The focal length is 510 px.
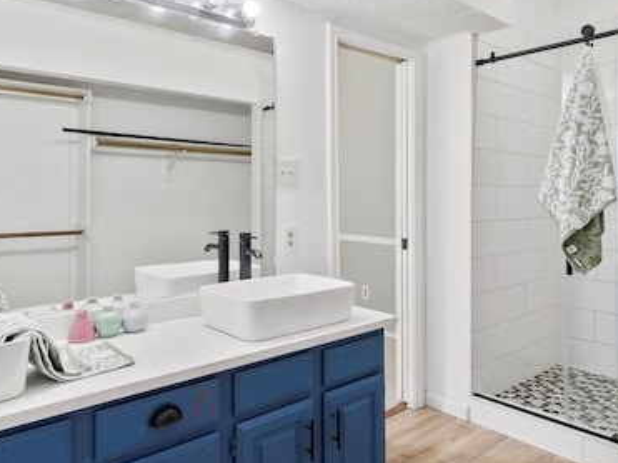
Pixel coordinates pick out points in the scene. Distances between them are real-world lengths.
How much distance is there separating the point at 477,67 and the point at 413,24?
1.60 feet

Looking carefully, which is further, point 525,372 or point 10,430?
point 525,372

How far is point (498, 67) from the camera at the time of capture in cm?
297

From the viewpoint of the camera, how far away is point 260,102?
230cm

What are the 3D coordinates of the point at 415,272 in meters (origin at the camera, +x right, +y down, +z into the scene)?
(0.65, 0.24, 3.06)

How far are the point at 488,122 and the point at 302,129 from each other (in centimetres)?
123

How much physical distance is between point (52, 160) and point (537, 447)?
260 cm

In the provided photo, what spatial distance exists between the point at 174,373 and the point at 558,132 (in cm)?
200

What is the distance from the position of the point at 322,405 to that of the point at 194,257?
78cm

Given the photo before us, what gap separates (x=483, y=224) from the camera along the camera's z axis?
2982mm

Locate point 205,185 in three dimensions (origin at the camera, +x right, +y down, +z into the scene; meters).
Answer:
(-0.43, -0.20, 2.17)

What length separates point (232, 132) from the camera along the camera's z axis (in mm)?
2228

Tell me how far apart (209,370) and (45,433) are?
43cm

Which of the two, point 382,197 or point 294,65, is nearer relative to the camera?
point 294,65

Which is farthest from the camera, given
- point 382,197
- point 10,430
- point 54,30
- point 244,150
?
point 382,197

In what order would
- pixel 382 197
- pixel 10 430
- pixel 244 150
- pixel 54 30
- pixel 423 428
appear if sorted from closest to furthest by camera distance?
1. pixel 10 430
2. pixel 54 30
3. pixel 244 150
4. pixel 423 428
5. pixel 382 197

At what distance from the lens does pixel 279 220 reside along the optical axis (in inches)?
95.8

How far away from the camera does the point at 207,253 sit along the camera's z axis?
2.19m

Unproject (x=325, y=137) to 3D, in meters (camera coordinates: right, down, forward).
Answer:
(0.09, -0.48, 2.57)

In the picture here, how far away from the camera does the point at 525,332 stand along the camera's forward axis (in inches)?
130

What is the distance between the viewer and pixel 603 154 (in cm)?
223

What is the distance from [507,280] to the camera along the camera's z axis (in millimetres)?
3162
